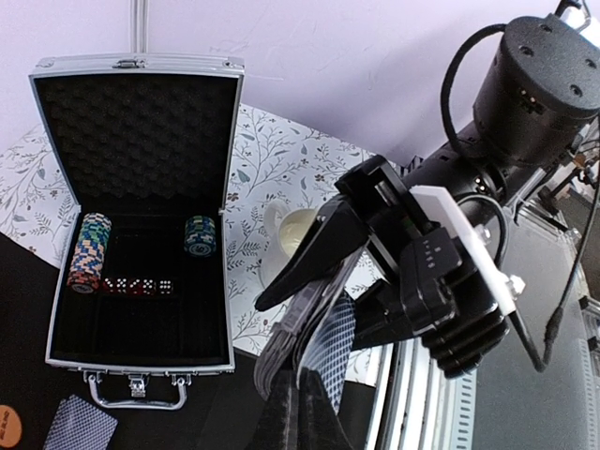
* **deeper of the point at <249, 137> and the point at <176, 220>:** The point at <249, 137>
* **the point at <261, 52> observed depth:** 62.5 centimeters
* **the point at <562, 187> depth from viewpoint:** 74.6 centimeters
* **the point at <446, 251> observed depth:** 9.3 centimeters
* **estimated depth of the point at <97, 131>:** 28.4 centimeters
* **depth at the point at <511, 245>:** 59.2 centimeters
